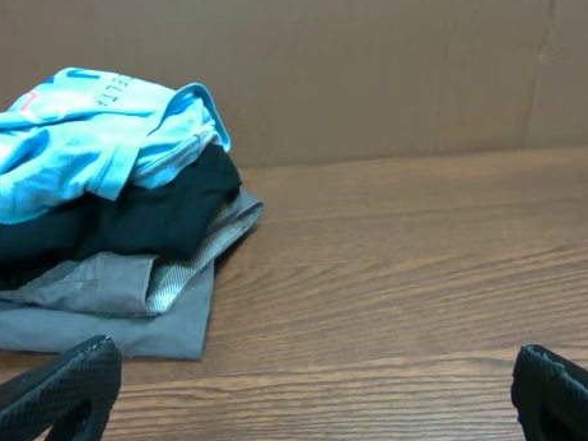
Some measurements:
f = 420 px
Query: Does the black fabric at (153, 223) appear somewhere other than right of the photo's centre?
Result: yes
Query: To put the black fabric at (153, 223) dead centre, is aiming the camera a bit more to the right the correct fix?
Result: no
